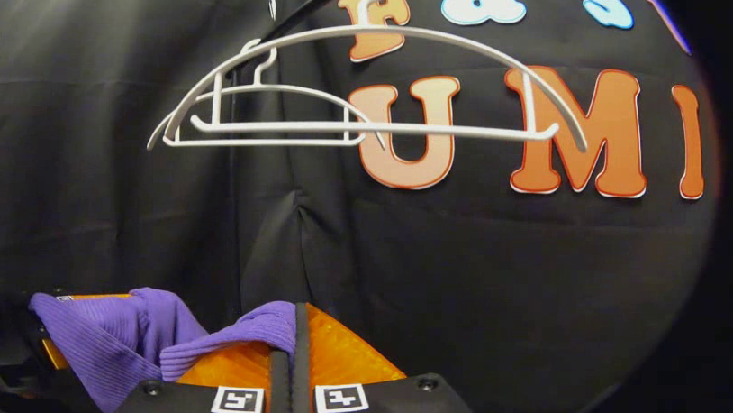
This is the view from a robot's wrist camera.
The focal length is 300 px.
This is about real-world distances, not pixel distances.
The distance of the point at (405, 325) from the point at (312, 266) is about 40.9 centimetres.
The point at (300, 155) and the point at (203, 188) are 36.0 centimetres apart.
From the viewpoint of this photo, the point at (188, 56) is 69.4 centimetres away.
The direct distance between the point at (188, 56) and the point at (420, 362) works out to 137.9 centimetres.
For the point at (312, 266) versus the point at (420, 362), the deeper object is the point at (312, 266).
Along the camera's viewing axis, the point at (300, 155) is 96.9 centimetres out.
